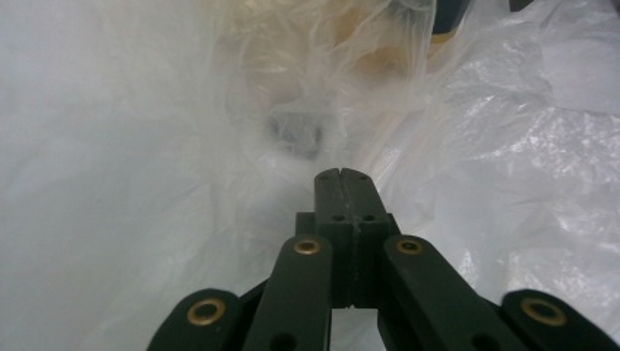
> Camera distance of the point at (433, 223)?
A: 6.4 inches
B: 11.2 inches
A: 6.4 inches
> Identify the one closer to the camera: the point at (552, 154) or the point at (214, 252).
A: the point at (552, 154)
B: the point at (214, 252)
B: the point at (214, 252)
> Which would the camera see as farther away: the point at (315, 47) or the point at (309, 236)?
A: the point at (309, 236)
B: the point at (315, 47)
B: the point at (315, 47)
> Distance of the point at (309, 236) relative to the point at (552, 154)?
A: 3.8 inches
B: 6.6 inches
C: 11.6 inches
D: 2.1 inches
B: 6.6 inches
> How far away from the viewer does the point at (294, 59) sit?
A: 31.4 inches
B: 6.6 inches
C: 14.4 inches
B: 6.6 inches
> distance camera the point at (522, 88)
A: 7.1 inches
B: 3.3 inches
A: 7.1 inches
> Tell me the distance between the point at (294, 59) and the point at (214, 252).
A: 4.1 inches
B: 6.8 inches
A: 4.1 inches
